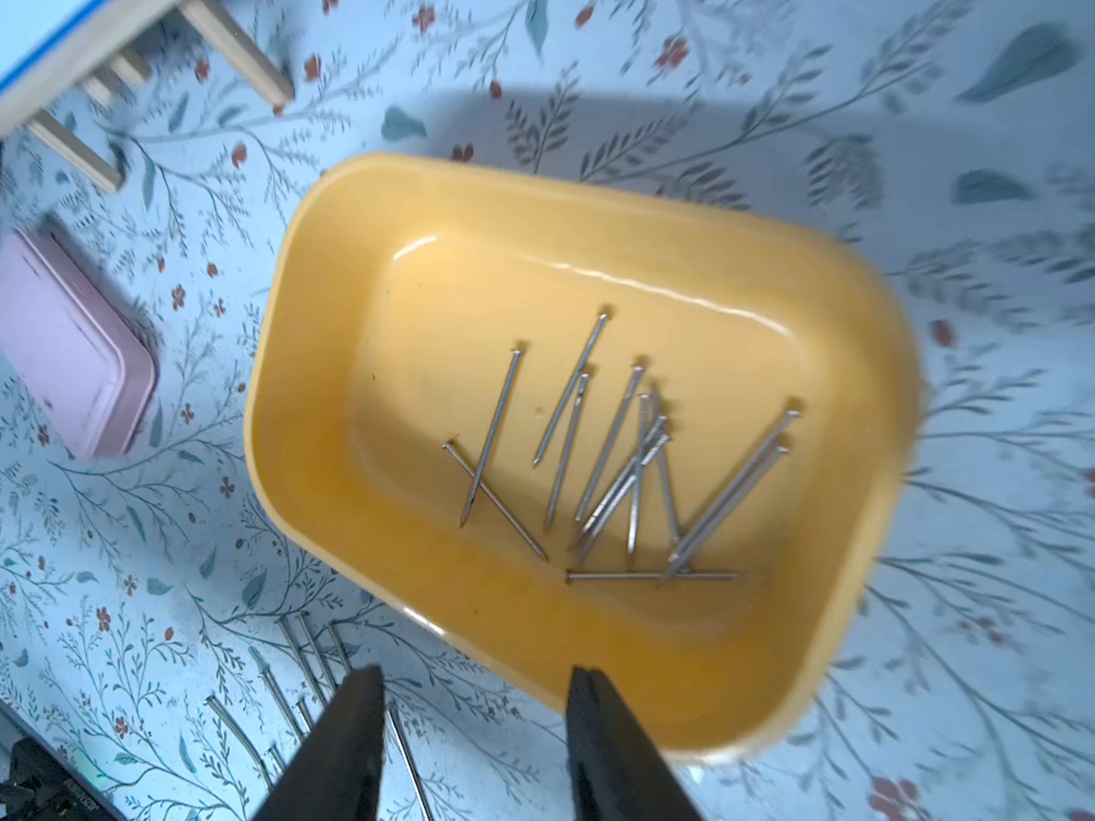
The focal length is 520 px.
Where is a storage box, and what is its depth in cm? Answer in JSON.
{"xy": [318, 327], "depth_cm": 25.6}
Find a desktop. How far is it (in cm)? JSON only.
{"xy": [962, 96], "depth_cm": 18.6}
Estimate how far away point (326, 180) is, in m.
0.22
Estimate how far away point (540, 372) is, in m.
0.25
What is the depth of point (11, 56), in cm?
28.8
